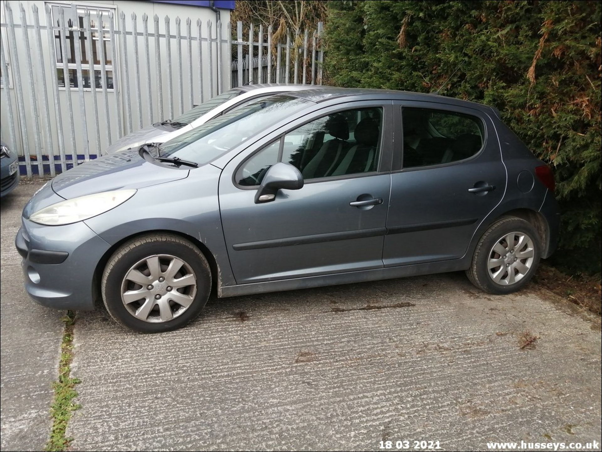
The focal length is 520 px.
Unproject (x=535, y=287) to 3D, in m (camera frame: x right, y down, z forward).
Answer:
(2.08, 0.55, 4.61)

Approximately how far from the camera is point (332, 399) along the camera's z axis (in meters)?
2.92

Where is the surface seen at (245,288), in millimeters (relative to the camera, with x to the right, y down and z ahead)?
(-387, 436, 3602)

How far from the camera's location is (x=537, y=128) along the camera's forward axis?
15.2 feet

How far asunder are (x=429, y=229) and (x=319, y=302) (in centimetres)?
102

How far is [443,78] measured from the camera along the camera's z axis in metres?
5.71

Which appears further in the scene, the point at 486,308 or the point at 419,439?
the point at 486,308

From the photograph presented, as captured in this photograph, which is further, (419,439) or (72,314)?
(72,314)

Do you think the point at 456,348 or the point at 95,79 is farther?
the point at 95,79

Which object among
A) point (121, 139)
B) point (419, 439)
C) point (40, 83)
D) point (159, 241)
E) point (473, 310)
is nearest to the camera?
point (419, 439)

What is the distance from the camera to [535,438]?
2689 millimetres

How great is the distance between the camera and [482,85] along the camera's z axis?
517cm

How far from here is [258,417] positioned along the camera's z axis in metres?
2.74

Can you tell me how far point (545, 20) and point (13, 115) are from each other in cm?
744

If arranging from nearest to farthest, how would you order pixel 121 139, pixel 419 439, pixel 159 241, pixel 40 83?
pixel 419 439, pixel 159 241, pixel 121 139, pixel 40 83

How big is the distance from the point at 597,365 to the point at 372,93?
2.44 meters

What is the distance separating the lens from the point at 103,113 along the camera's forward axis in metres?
9.77

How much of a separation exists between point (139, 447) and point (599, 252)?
13.8 ft

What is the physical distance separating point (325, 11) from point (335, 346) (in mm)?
13405

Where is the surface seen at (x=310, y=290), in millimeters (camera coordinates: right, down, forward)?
(82, 534, 4281)

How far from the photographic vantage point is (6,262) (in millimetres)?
4688

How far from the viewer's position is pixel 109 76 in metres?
9.74

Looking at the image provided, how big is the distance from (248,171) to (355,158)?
2.62ft
